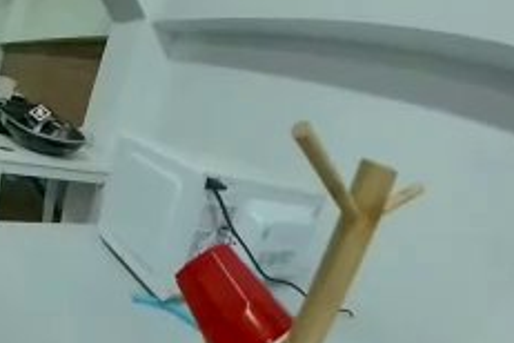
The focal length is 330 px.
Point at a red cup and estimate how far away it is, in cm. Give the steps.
Pixel: (230, 304)
Edges: (198, 325), (261, 283)
Apparent size = sqrt((261 - 198)^2 + (325 - 283)^2) = 76 px
Physical size ≈ 5.2 cm
Depth = focal length * physical size / apparent size = 330 * 5.2 / 76 = 22.6 cm
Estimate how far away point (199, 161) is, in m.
0.628
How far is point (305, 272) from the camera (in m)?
0.961
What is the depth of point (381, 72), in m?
0.912
